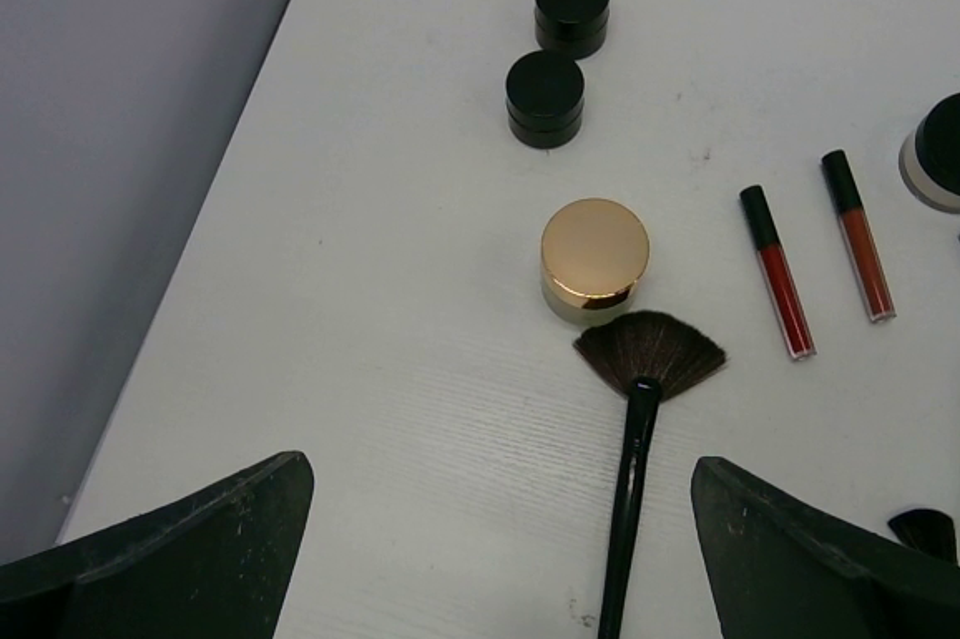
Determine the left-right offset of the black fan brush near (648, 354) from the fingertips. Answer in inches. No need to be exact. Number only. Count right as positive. 3
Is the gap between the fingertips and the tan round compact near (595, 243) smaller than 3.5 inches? Nope
